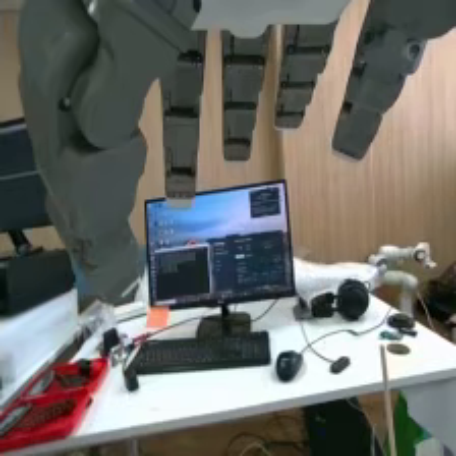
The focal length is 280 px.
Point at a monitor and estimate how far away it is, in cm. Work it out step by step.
Location: (233, 245)
Opposite edges: (148, 254), (290, 240)
Apparent size = √((290 − 148)² + (254 − 240)²) = 143 px
Actual size ≈ 53.4 cm
Depth = focal length × actual size ÷ apparent size = 280 × 53.4 ÷ 143 = 104.6 cm
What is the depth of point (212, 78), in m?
2.62
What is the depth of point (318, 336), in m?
0.91
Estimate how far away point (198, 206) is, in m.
1.06
